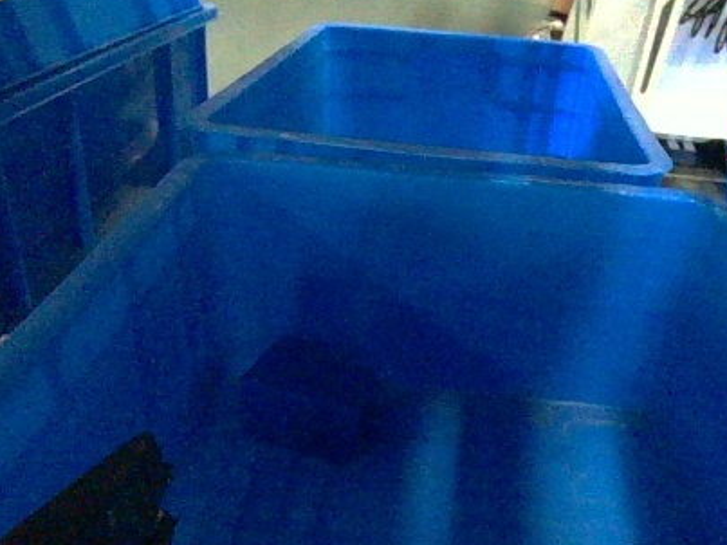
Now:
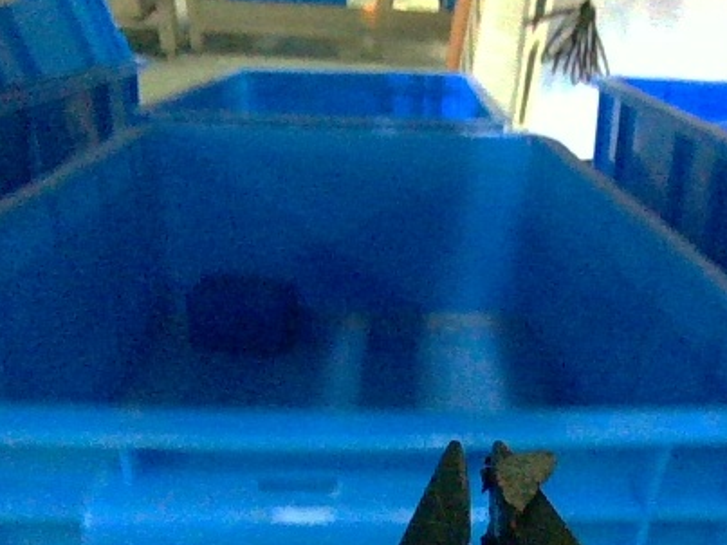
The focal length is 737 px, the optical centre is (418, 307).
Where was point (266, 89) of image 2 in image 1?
[351, 48]
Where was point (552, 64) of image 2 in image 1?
[692, 24]
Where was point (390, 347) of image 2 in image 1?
[489, 456]
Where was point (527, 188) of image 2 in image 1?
[688, 268]
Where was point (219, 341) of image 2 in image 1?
[277, 437]
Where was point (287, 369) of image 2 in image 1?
[359, 484]
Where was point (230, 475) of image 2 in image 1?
out of view
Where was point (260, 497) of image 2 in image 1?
out of view
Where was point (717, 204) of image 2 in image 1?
out of view
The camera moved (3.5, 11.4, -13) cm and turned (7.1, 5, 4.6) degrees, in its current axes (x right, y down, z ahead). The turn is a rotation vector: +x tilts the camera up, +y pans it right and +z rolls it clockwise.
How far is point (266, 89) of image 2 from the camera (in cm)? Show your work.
Match in image 1: (351, 48)
Lens distortion: small
Corrected for the turn = (351, 48) rotated by (-7.1, -5, -4.6) degrees = (272, 153)
Shift in y = 153 − 89 = 64 px
Pixels from centre = 153 − 307 = -154 px
Depth = (focal length × move down − pixels from centre × move ahead) ÷ shift = (737 × 11.4 − (-154) × (-13)) ÷ 64 = (8401.8 − 2002) ÷ 64 = 6399.8 ÷ 64 = 100.0 cm
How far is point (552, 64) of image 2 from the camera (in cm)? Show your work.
Match in image 1: (692, 24)
Lens distortion: small
Corrected for the turn = (692, 24) rotated by (-7.1, -5, -4.6) degrees = (594, 113)
Shift in y = 113 − 64 = 49 px
Pixels from centre = 113 − 307 = -194 px
Depth = (focal length × move down − pixels from centre × move ahead) ÷ shift = (737 × 11.4 − (-194) × (-13)) ÷ 49 = (8401.8 − 2522) ÷ 49 = 5879.8 ÷ 49 = 120.0 cm
